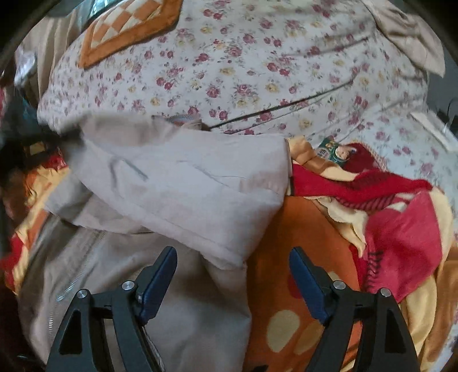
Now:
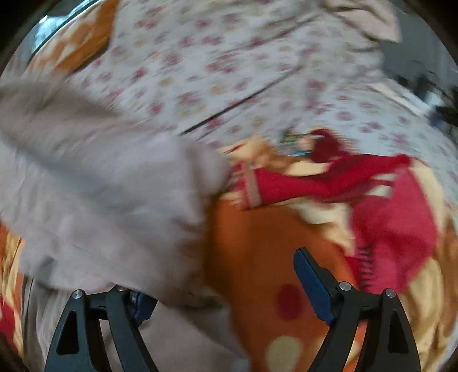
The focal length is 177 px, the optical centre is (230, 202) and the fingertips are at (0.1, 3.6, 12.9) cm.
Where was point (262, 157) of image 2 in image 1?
[303, 156]
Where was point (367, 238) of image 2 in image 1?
[377, 245]
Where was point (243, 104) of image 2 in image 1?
[293, 106]
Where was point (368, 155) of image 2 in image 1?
[393, 174]
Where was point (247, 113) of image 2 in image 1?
[295, 115]
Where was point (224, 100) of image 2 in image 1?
[277, 99]
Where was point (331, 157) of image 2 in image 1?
[360, 169]
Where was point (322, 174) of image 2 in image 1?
[349, 182]
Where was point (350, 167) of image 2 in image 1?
[375, 181]
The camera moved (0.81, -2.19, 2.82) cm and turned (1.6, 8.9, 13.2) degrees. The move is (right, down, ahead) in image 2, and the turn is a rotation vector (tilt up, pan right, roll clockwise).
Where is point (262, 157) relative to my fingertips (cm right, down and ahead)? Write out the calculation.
Same point in image 1: (303, 156)
Lens distortion: small
Without the rotation = (303, 156) rotated by (-1.6, -8.9, -13.2) degrees = (261, 152)
Parallax in y = 152 - 157 = -5 px, too small to triangulate
Depth ≈ 25.7 cm
Right of the camera ≈ 4.8 cm
Down from the camera ≈ -6.7 cm
From the fingertips = (right, down, depth) - fingertips = (4.8, -6.7, 25.7) - (0.1, 3.6, 12.9) = (4.7, -10.3, 12.8) cm
Between the fingers? no
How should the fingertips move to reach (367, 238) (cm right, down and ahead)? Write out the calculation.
Same point in image 1: (377, 245)
Lens distortion: too large to triangulate
Depth ≈ 14.7 cm
Right of the camera ≈ 14.9 cm
Down from the camera ≈ 3.9 cm
From the fingertips = (right, down, depth) - fingertips = (14.9, 3.9, 14.7) - (0.1, 3.6, 12.9) = (14.8, 0.3, 1.8) cm
Between the fingers? no
